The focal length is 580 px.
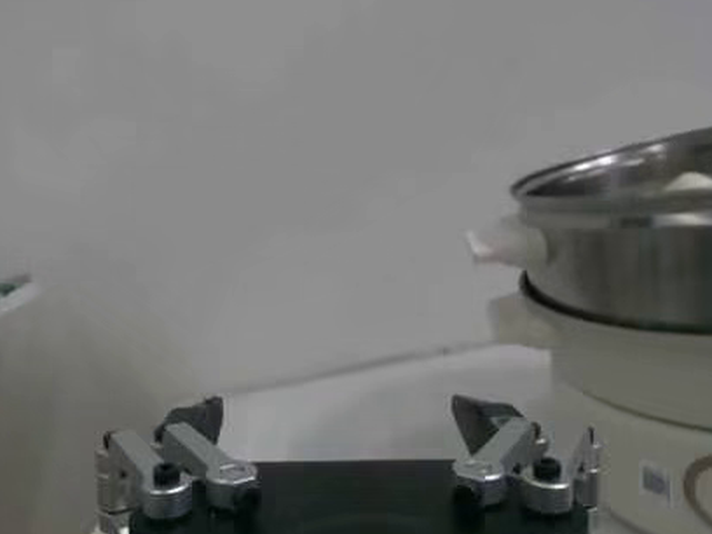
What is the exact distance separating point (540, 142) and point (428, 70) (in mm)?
153

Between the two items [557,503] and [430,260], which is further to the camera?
[430,260]

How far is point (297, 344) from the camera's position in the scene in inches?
28.29

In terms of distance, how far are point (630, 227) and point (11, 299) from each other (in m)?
0.533

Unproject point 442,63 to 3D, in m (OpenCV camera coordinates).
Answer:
(0.096, -0.229, 0.659)

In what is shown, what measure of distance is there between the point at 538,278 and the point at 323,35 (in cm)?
40.4

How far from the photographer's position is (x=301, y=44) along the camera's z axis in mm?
651

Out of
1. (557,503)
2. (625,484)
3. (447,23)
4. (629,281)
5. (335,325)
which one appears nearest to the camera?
(557,503)

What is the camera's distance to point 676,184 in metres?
0.438

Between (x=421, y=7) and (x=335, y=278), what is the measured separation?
0.322 m

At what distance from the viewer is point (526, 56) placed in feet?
2.163

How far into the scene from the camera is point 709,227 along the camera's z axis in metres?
0.282

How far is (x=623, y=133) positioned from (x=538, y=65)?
126mm

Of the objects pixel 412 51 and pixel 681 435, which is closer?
pixel 681 435

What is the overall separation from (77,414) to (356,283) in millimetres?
413

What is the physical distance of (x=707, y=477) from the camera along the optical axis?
1.036ft

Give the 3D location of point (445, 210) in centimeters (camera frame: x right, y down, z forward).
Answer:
(10.5, -6.7, 69.1)

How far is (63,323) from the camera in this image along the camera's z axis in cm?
70.9

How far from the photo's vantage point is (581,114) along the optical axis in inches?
26.49

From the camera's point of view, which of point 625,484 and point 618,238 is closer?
point 618,238

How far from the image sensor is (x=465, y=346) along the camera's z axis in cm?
71.7

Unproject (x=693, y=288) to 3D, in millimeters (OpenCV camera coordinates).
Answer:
(166, 11, 295)

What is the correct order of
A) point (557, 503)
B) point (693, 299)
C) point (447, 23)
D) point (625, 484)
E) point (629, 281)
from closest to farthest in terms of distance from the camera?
1. point (557, 503)
2. point (693, 299)
3. point (629, 281)
4. point (625, 484)
5. point (447, 23)
